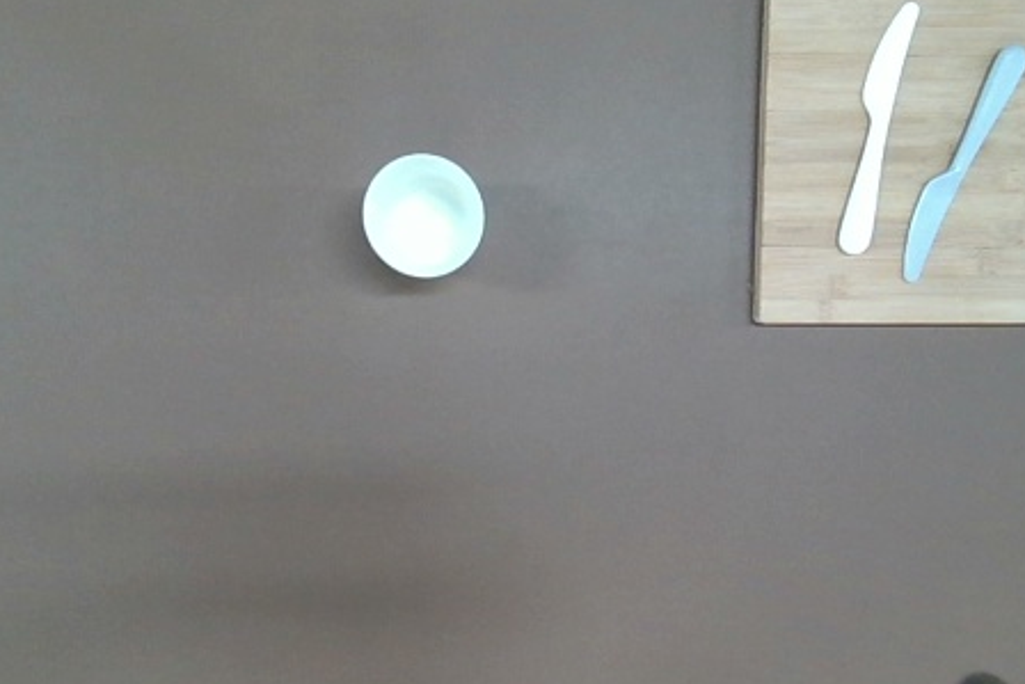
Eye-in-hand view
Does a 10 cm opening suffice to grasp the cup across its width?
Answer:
Yes
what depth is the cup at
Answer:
Roughly 57.0 cm from the viewpoint.
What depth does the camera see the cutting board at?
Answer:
Its depth is about 64.6 cm.
